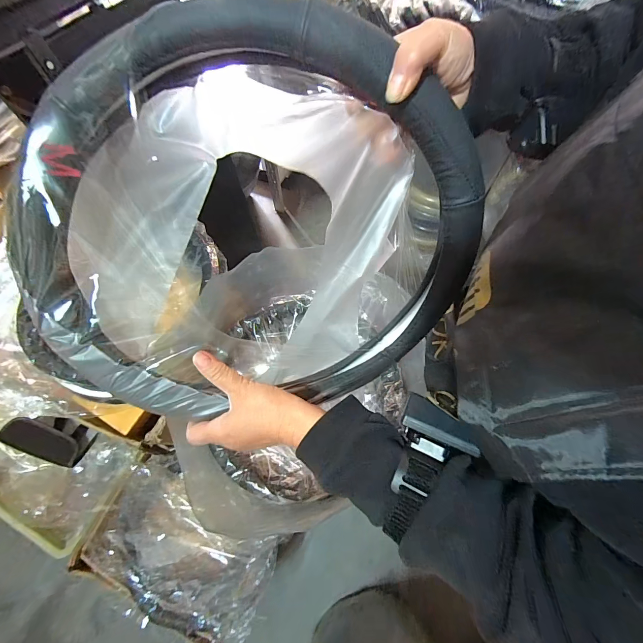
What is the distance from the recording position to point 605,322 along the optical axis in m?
0.144

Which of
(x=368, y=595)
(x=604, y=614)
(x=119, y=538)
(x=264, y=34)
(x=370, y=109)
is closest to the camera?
(x=604, y=614)

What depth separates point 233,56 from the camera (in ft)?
0.721

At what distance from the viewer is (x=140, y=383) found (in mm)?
277

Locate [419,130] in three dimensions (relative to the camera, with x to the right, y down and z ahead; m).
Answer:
(0.075, -0.146, 0.228)

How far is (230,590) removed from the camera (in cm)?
65.9

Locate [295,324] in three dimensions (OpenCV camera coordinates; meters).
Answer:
(-0.055, 0.005, 0.651)

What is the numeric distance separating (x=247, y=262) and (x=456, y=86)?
36.4cm

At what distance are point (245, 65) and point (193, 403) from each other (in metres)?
0.284

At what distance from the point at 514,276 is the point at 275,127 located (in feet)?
0.662

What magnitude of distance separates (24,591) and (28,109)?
136.4 cm

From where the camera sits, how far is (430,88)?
0.218 metres

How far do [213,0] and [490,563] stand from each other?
0.412 m

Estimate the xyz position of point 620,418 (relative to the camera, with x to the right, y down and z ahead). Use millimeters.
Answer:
(134, 43, 136)

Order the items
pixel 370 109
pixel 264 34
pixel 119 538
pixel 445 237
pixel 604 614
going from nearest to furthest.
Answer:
pixel 604 614, pixel 264 34, pixel 370 109, pixel 445 237, pixel 119 538

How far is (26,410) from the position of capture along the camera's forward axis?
577mm

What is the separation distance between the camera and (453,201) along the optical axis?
0.830ft

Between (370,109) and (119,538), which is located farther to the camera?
(119,538)

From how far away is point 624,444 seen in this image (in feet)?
0.433

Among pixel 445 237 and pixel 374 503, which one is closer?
pixel 374 503

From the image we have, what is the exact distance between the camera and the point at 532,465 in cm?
16.2

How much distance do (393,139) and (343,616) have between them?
3.643ft

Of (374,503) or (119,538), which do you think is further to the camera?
(119,538)
